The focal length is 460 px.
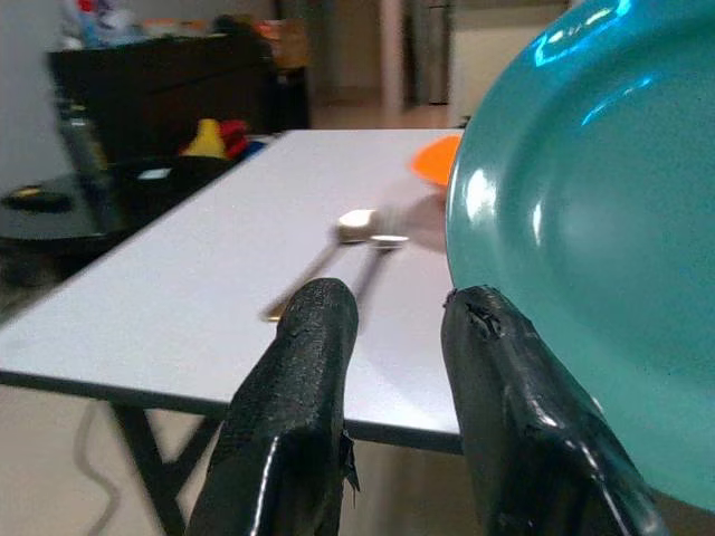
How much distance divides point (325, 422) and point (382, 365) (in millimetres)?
211

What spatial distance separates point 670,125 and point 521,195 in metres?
0.061

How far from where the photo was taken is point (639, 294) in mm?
168

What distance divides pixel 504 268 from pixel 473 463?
4.93 inches

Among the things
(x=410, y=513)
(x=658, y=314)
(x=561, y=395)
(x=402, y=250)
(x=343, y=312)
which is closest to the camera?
(x=561, y=395)

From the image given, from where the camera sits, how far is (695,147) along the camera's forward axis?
17.2cm

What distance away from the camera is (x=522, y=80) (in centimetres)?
19.6

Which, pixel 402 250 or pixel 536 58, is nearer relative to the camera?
pixel 536 58

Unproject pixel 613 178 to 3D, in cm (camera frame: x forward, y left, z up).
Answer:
(18.6, -10.2, 3.7)

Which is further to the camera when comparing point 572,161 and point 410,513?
point 410,513

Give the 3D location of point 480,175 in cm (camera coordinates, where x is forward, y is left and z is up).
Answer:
(19.8, -5.1, 4.0)

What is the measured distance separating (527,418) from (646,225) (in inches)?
5.81

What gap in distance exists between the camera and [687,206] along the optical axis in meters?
0.168

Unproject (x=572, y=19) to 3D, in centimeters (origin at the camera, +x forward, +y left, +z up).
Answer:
(18.7, -8.6, 10.3)

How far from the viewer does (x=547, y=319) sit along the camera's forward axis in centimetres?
17.6

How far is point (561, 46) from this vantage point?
0.620 feet

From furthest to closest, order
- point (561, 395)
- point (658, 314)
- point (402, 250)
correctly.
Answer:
point (402, 250) → point (658, 314) → point (561, 395)

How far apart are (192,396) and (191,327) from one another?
74mm

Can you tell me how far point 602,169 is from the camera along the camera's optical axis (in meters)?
0.189

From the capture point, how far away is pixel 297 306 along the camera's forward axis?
0.086 metres

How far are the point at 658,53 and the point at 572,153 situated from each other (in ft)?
0.158

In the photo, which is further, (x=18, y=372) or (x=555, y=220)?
(x=18, y=372)

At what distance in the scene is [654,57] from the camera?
0.597 ft
